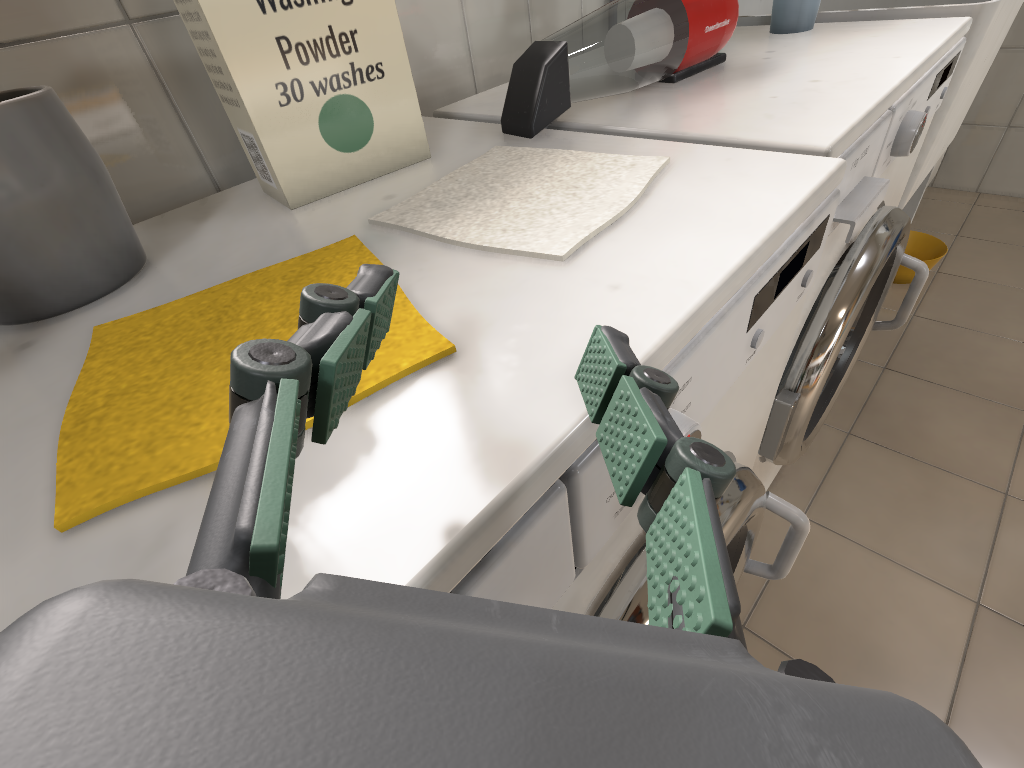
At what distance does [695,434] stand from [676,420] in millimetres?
15

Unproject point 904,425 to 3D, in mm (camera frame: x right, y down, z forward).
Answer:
(982, 104, 1221)

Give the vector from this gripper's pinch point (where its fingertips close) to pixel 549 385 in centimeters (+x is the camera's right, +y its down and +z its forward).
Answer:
(2.6, 1.3, 7.5)

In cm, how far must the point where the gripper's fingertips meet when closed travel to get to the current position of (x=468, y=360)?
10.1

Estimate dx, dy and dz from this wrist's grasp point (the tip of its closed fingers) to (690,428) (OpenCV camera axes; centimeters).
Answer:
(10.8, 3.8, 10.7)

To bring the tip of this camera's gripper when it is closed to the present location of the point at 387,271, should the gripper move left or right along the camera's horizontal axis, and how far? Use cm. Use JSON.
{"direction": "left", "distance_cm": 3.6}

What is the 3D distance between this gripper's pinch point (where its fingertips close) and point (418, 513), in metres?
0.078

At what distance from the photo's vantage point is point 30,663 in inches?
1.32

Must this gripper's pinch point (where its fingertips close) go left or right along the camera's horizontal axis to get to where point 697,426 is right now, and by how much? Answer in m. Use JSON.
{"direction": "right", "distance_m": 0.115}

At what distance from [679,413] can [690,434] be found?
1.6 centimetres

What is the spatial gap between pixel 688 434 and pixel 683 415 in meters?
0.016

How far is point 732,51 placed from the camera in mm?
759

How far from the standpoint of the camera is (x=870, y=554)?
0.997 metres

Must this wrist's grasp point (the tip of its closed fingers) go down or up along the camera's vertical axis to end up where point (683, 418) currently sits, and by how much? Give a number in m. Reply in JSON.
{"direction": "down", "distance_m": 0.032}

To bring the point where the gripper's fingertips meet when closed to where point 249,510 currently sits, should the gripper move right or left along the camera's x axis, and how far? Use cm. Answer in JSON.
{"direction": "left", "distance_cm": 3.1}

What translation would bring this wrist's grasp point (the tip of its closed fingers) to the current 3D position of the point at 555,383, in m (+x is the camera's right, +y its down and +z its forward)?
(0.029, 0.012, 0.076)

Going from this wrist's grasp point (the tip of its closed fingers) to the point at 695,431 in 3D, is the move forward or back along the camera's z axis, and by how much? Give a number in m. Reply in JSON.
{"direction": "forward", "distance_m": 0.111}

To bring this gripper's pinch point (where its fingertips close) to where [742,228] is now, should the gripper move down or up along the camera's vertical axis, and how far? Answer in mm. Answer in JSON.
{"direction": "up", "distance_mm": 95}

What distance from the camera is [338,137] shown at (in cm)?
48.7

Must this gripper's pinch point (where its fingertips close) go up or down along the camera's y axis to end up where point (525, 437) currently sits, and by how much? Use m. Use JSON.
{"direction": "down", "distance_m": 0.037}
